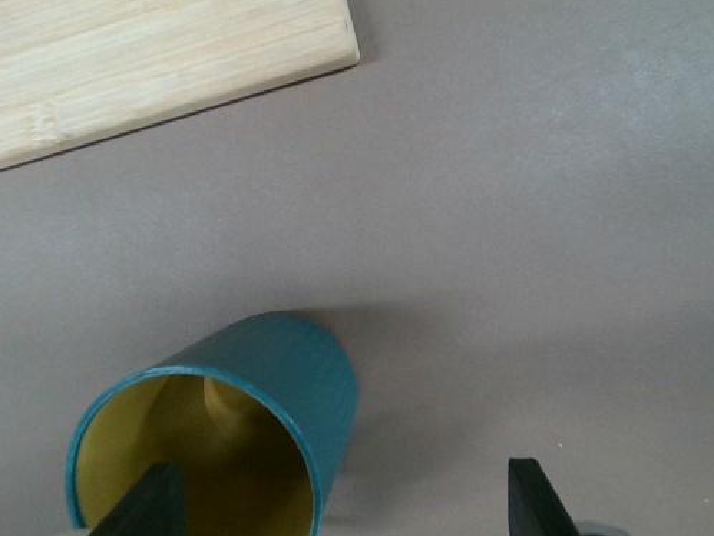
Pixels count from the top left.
the spot at <118, 254> distance to camera (centimetres) = 26.3
distance camera to the cup @ <228, 453> (centimetres) = 24.9
range to the spot at <178, 404> (centimetres) = 23.8
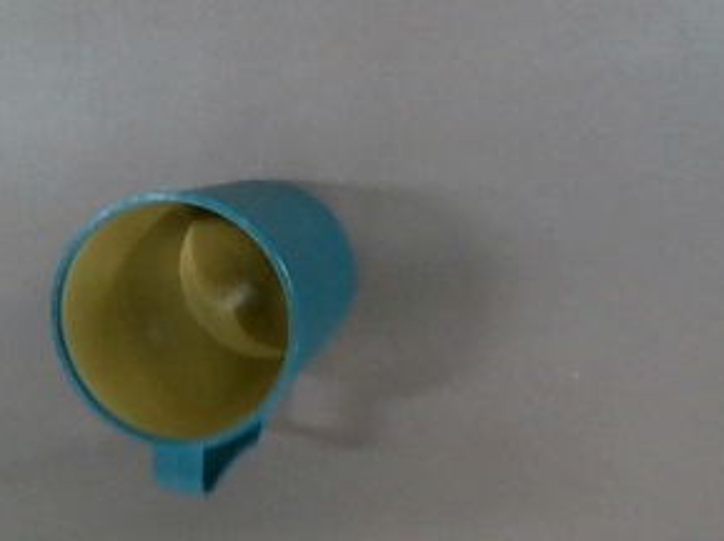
the spot at <700, 379> distance to camera (centimetres) = 36.8
distance camera to the cup @ <209, 311> (centimetres) = 39.7
range to the spot at <632, 176> (centimetres) = 36.1
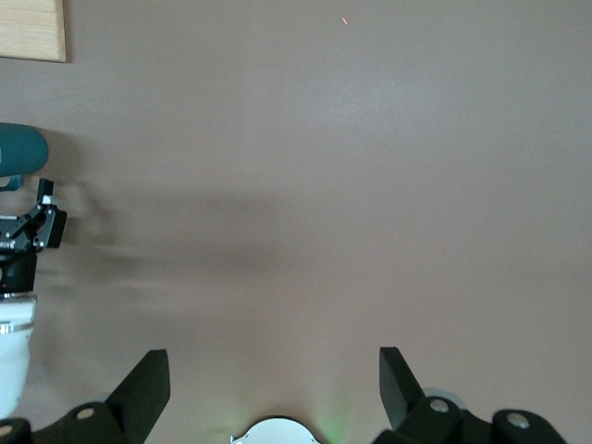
the spot at <149, 146> distance to camera (centimetres) = 56.5
distance camera to the spot at <500, 414> (centimetres) = 9.8
range to the cup @ <19, 151> (centimetres) = 50.9
